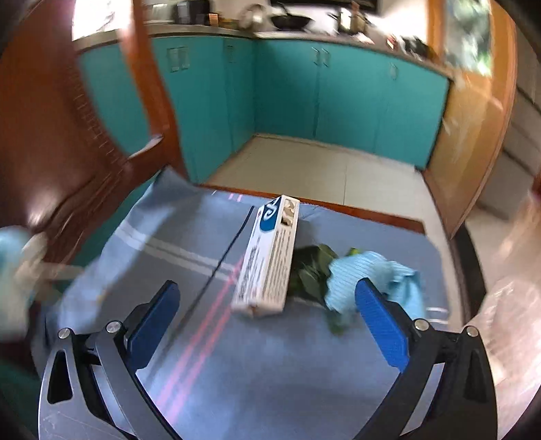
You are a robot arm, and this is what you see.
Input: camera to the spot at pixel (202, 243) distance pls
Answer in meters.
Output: Approximately 0.247 m.
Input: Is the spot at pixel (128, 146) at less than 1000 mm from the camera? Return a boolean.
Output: True
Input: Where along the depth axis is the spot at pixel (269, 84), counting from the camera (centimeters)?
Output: Roughly 118.2 cm.
